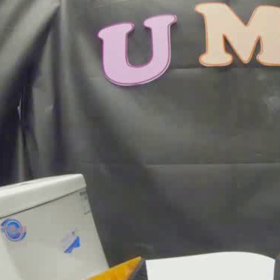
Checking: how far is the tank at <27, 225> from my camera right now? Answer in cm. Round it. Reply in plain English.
In this image, the depth of the tank at <27, 225> is roughly 40cm.
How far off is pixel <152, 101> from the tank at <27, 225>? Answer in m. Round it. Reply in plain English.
From the tank at <27, 225> to pixel <152, 101> it is 0.65m.
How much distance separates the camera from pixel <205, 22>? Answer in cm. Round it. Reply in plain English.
In this image, the depth of pixel <205, 22> is roughly 86cm.
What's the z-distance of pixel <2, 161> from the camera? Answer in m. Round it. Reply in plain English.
In camera coordinates, pixel <2, 161> has a depth of 0.77m.
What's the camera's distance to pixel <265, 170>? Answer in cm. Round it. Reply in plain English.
In this image, the depth of pixel <265, 170> is roughly 76cm.
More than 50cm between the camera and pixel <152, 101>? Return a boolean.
True
